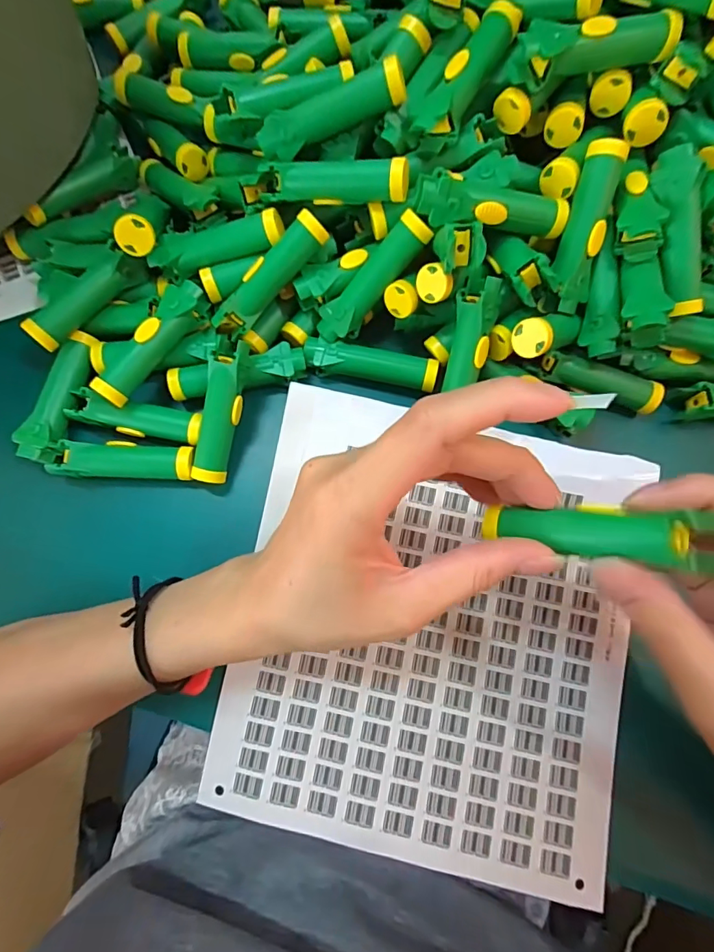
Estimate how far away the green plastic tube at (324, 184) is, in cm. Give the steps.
Opposite edges: (258, 184), (409, 177)
Actual size: about 8.1 cm
Apparent size = sqrt((409 - 258)^2 + (184 - 177)^2) = 151 px
Focal length: about 460 px
Depth = focal length * actual size / apparent size = 460 * 8.1 / 151 = 24.7 cm
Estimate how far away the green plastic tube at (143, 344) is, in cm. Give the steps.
Opposite edges: (198, 287), (107, 401)
Actual size: about 8.3 cm
Apparent size = sqrt((198 - 107)^2 + (401 - 287)^2) = 146 px
Depth = focal length * actual size / apparent size = 460 * 8.3 / 146 = 26.2 cm
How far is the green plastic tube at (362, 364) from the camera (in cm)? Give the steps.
Opposite edges: (303, 352), (437, 377)
Actual size: about 8.3 cm
Apparent size = sqrt((437 - 303)^2 + (377 - 352)^2) = 136 px
Depth = focal length * actual size / apparent size = 460 * 8.3 / 136 = 28.1 cm
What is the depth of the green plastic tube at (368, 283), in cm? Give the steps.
Opposite edges: (423, 221), (322, 338)
Actual size: about 8.8 cm
Apparent size = sqrt((423 - 322)^2 + (338 - 221)^2) = 155 px
Depth = focal length * actual size / apparent size = 460 * 8.8 / 155 = 26.1 cm
